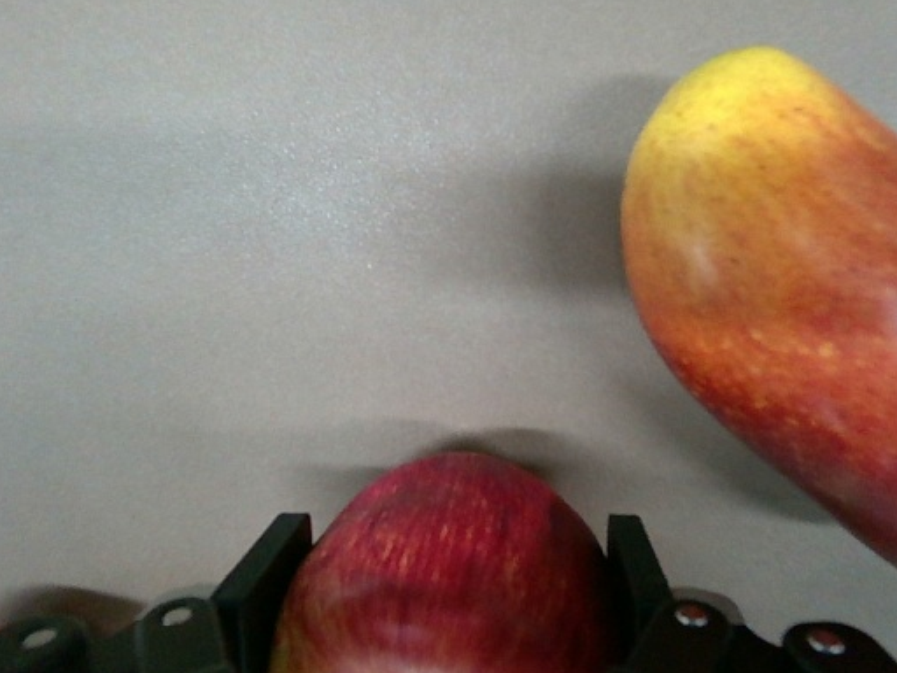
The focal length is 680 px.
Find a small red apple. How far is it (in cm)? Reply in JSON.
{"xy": [442, 584], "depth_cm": 11.7}
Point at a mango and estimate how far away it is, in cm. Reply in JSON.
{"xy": [845, 335], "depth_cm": 11.0}
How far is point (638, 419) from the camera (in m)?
0.17
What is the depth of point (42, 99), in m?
0.17
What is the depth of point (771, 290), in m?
0.11
